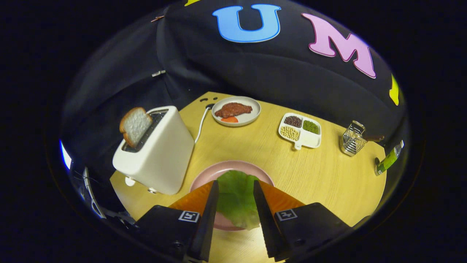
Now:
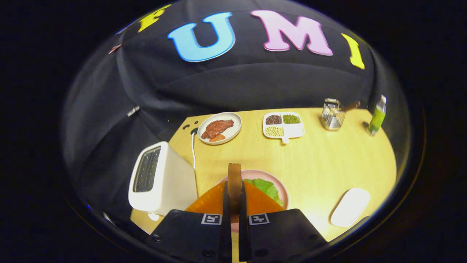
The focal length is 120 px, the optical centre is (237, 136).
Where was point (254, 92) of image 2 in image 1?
[284, 87]
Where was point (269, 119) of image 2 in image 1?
[288, 119]
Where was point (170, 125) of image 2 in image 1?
[189, 95]
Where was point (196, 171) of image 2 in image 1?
[195, 145]
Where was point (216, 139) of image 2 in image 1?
[228, 120]
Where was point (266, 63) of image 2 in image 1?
[306, 62]
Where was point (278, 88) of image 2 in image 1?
[310, 91]
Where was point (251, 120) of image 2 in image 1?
[270, 113]
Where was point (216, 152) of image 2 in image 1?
[223, 133]
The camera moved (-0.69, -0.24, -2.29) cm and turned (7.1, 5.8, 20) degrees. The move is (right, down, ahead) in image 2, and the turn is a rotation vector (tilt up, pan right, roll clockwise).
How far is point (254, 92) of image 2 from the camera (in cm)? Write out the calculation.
Same point in image 1: (284, 87)
Lens distortion: too large to triangulate
Estimated depth ≈ 53.4 cm
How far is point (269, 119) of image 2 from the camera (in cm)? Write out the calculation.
Same point in image 1: (288, 119)
Lens distortion: small
With the camera's turn undone = (288, 119) rotated by (-7.1, -5.8, -20) degrees = (268, 121)
Parallax in y = 121 - 119 = 2 px, too small to triangulate
Estimated depth ≈ 47.5 cm
